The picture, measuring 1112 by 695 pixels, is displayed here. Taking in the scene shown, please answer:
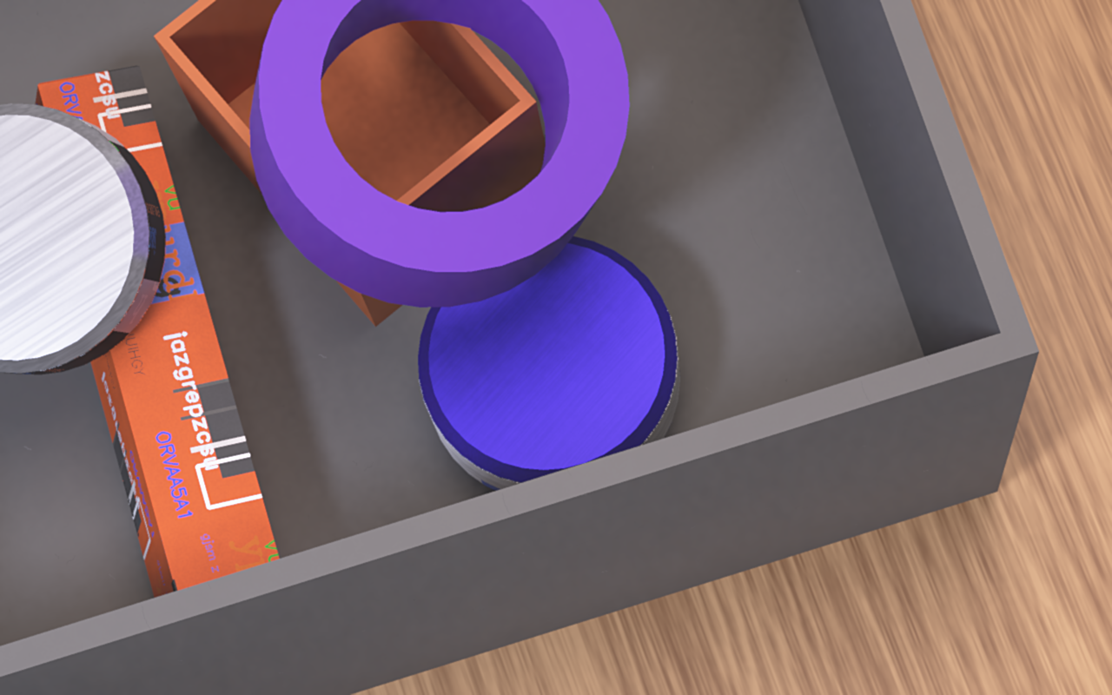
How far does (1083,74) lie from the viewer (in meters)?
1.054

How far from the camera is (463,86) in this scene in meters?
1.049

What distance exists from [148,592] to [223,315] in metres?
0.098

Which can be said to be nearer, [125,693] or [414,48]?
[125,693]

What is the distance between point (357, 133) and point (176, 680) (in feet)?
0.750

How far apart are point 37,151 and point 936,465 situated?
29.7cm

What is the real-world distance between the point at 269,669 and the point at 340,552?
10.3 cm

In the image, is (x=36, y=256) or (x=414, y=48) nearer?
(x=36, y=256)

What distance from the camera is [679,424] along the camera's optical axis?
1.027 metres

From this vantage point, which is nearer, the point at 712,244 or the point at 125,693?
the point at 125,693

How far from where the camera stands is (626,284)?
100.5cm

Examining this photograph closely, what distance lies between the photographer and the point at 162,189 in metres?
1.017

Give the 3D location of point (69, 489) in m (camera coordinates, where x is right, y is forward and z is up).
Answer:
(-0.164, 1.035, -0.048)

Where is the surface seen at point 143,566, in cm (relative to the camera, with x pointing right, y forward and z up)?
(-13.7, 102.6, -7.3)

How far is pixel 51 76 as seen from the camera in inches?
42.40

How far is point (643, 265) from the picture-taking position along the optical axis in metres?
1.043

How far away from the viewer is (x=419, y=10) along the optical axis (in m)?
0.976
